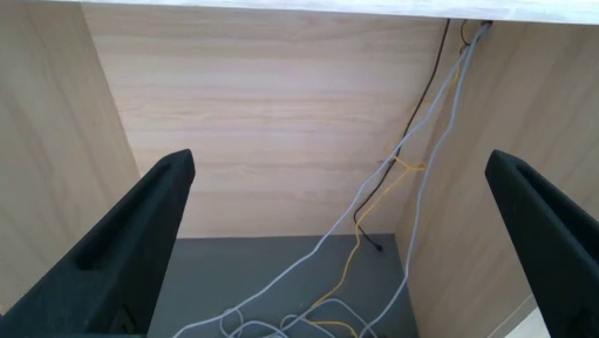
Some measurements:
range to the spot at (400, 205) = 112.4 cm
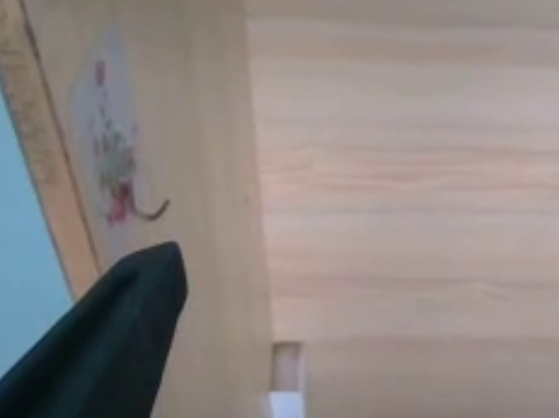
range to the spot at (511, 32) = 74.9 cm
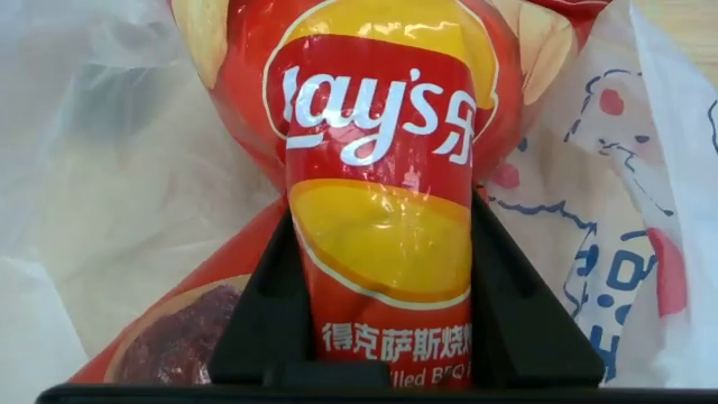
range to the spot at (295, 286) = 8.1 cm
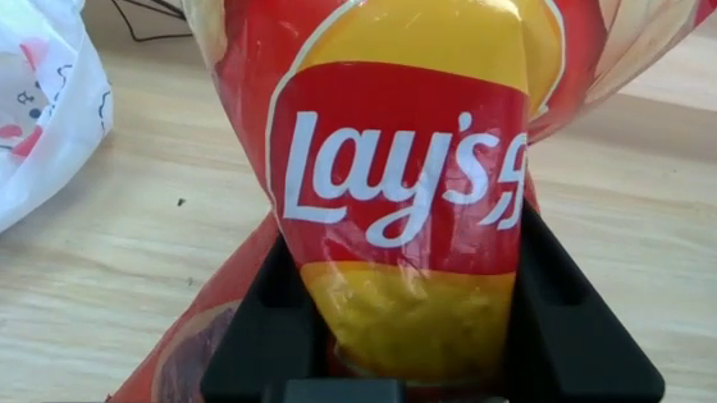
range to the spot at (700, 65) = 48.3 cm
